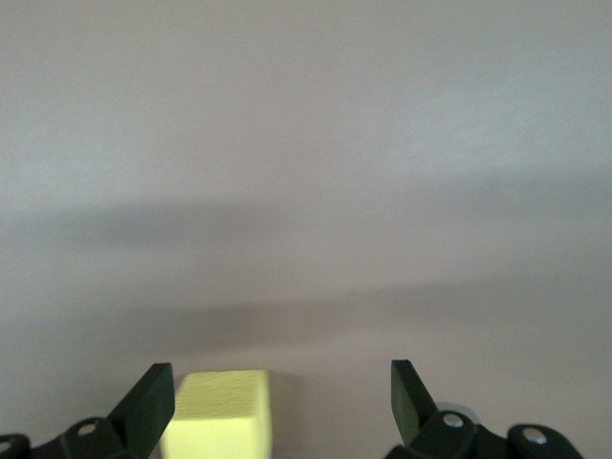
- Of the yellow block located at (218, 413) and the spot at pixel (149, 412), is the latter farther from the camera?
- Nope
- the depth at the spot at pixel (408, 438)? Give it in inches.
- Its depth is about 4.7 in.
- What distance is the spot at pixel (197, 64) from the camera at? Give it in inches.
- The spot at pixel (197, 64) sits about 10.0 in away.
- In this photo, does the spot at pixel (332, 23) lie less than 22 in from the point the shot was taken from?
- Yep
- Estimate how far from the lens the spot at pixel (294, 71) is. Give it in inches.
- About 10.0 in.
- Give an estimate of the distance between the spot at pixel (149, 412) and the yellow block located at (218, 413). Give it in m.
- That's roughly 0.121 m.
